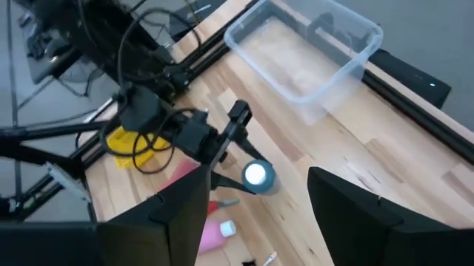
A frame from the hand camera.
What is the full left/right, up/down, forward/back move of the jaws toward the bottle at (218, 231) (inches)?
=> 2.0 inches left, then 11.3 inches down, then 10.9 inches forward
What distance along the pointing axis separates the jaws from the white cap at (255, 174) (inches)?
=> Approx. 8.5 inches
